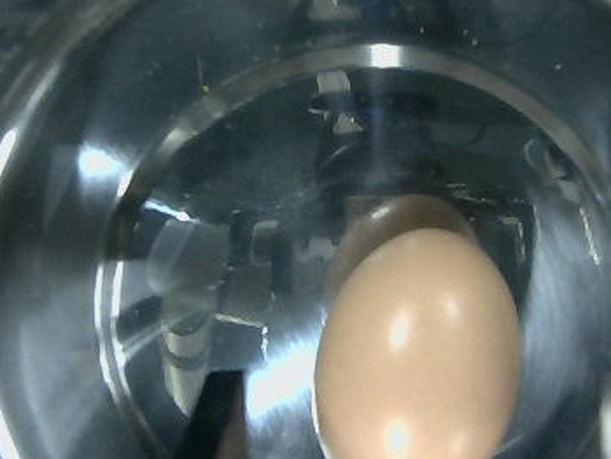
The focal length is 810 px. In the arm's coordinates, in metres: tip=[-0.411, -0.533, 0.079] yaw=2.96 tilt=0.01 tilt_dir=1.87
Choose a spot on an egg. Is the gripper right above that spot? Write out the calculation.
Egg: pixel (419, 358)
Where the gripper would land: (422, 407)
Error right in the image ≈ -0.001 m
Error up in the image ≈ 0.012 m
Image right, in the arm's axes = (cos(yaw), sin(yaw)) = (cos(2.96), sin(2.96)) = (-0.984, 0.181)
Image up, in the arm's axes = (-sin(yaw), cos(yaw)) = (-0.181, -0.984)
Move = error right × image right + error up × image up = -0.001 × (-0.984, 0.181) + 0.012 × (-0.181, -0.984) = (-0.001, -0.012) m
New position = tip + move = (-0.411, -0.533) + (-0.001, -0.012) = (-0.412, -0.545) m
Length of the move = √((-0.001)² + (-0.012)²) = 0.012 m
Lined up (within 0.02 m)? 0.012 < 0.02, so yes
